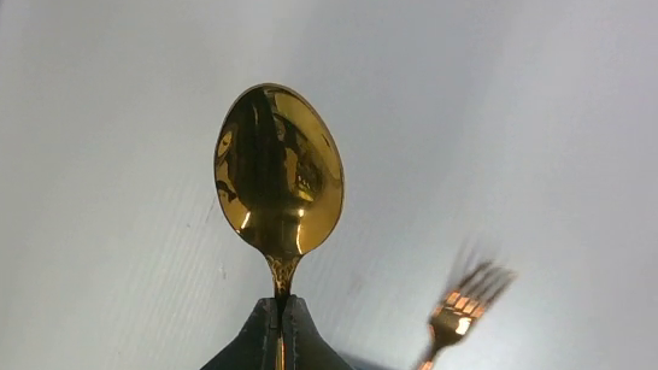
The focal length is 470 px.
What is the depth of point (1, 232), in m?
0.304
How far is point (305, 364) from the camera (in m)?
0.093
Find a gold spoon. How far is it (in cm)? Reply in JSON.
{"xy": [278, 176], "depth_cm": 13.3}
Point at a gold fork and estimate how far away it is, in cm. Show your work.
Position in the image: (463, 304)
Edges: (436, 307), (466, 333)
Apparent size = √((466 − 436)² + (333 − 307)²) = 40 px
Real size ≈ 2.4 cm
Depth = focal length × real size / apparent size = 470 × 2.4 / 40 = 28.2 cm
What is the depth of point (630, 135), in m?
0.255
